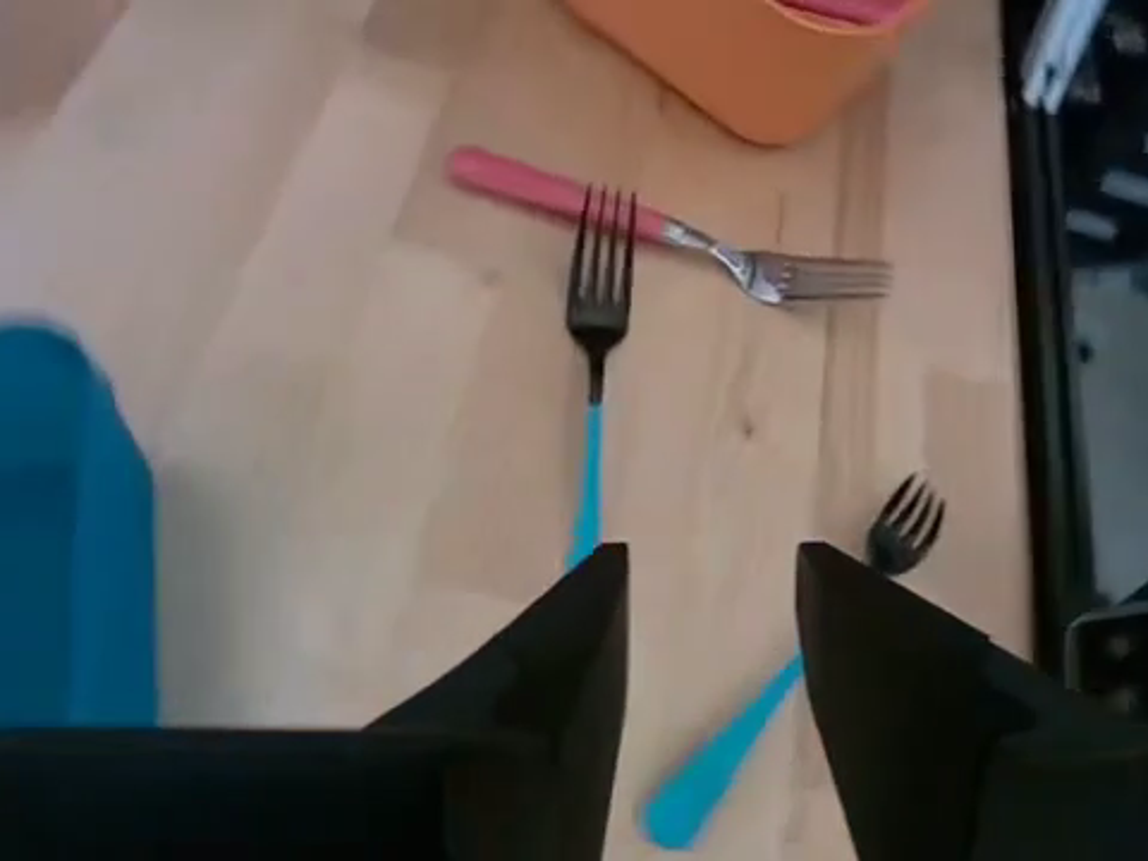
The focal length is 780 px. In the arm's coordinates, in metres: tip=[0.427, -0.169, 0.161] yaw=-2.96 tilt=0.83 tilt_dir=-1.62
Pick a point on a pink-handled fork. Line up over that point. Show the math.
Pink-handled fork: pixel (656, 221)
Going straight down, the gripper lands at: (554, 710)
Gap right in the image ≈ 0.032 m
Gap up in the image ≈ 0.198 m
Image right, in the arm's axes = (cos(yaw), sin(yaw)) = (cos(-2.96), sin(-2.96)) = (-0.984, -0.181)
Image up, in the arm's axes = (-sin(yaw), cos(yaw)) = (0.181, -0.984)
Move = gap right × image right + gap up × image up = 0.032 × (-0.984, -0.181) + 0.198 × (0.181, -0.984) = (0.004, -0.201) m
New position = tip + move = (0.427, -0.169) + (0.004, -0.201) = (0.431, -0.370) m
Length of the move = √(0.004² + (-0.201)²) = 0.201 m
Lined up before moving (within 0.02 m)? 0.201 ≥ 0.02, so no
